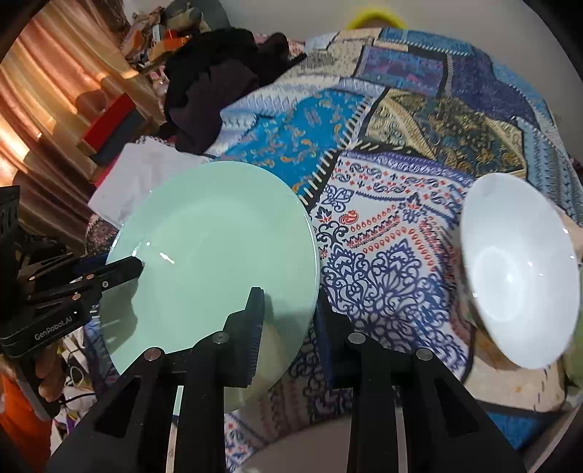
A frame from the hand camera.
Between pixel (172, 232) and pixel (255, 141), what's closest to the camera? pixel (172, 232)
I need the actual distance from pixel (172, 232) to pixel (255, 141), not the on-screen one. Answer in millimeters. 161 mm
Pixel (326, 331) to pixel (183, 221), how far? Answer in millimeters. 143 mm
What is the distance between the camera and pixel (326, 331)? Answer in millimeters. 84 mm
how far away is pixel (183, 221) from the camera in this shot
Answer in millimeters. 172 mm
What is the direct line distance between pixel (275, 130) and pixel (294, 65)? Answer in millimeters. 355 mm
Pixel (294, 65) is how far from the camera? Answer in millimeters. 444 mm
